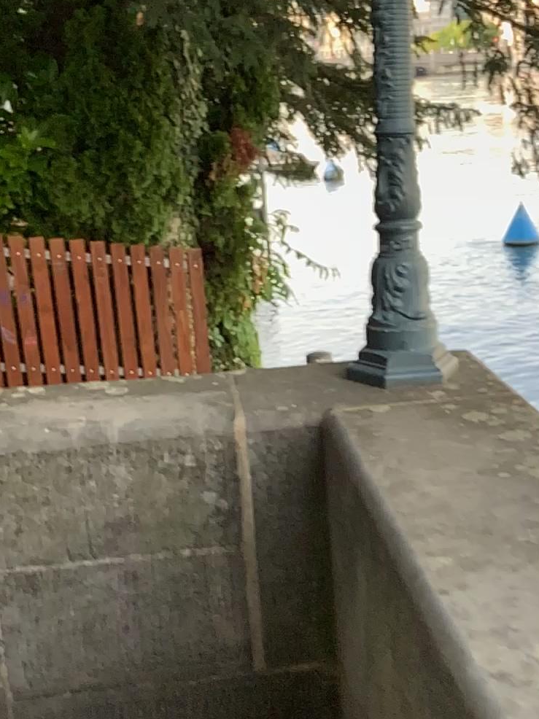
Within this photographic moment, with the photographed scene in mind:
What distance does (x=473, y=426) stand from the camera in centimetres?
229

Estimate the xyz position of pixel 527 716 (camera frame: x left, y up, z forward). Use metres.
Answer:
(-0.29, -0.40, 1.29)

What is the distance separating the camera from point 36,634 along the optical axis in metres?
2.56

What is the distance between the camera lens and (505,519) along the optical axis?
1837mm

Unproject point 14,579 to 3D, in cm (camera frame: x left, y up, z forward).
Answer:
(55, -48, 253)

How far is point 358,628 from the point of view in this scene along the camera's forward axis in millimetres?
2180

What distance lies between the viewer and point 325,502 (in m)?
2.48

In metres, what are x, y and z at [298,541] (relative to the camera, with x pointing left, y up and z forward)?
(-0.06, -0.40, 2.57)

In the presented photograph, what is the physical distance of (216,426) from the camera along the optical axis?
2511 mm

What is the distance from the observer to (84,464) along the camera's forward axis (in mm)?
2489

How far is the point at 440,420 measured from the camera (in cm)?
234

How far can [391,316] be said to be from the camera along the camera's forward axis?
8.71 ft
